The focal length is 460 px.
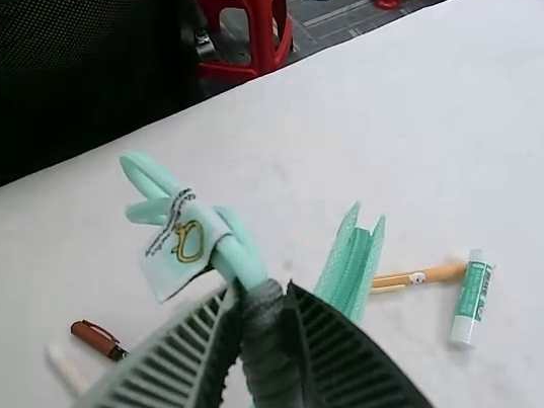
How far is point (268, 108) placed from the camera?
0.528 metres

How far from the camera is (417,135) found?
0.495m

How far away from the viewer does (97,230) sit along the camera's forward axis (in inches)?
18.17

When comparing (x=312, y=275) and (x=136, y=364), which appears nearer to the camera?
(x=136, y=364)

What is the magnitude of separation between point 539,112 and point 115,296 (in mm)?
479

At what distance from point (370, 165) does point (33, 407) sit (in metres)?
0.380

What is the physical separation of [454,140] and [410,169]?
0.203 feet

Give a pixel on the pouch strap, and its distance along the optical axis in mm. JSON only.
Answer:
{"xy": [240, 254], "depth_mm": 134}

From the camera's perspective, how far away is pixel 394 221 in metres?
0.444

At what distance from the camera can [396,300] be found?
40.4 centimetres

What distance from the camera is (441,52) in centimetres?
55.5

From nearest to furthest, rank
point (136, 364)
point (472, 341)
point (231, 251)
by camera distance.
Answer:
point (136, 364), point (231, 251), point (472, 341)

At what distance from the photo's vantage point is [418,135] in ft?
1.625

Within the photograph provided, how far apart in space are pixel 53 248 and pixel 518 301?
1.431ft

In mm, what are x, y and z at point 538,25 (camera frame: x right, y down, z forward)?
(328, -220, 567)

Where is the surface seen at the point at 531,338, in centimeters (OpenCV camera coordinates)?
(21.8, 11.3, 38.0)

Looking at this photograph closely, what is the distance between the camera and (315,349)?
0.099 meters

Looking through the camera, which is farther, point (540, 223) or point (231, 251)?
point (540, 223)
